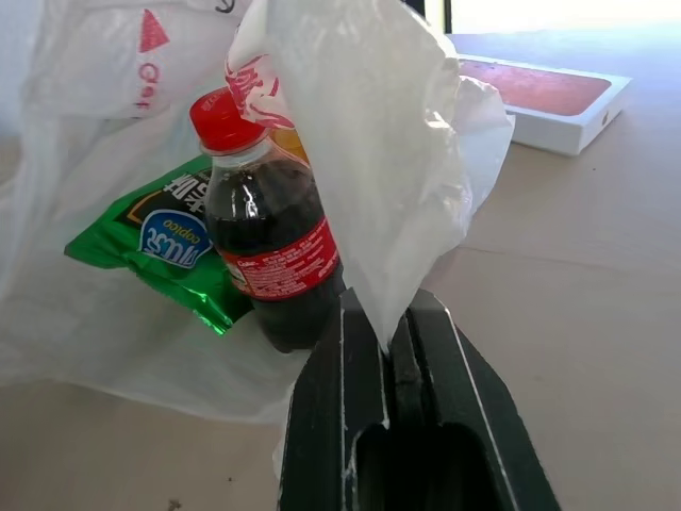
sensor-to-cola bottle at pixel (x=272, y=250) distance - 19.2 cm
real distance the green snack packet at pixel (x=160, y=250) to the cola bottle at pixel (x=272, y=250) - 7.7 cm
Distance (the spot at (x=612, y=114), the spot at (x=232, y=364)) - 35.2 cm
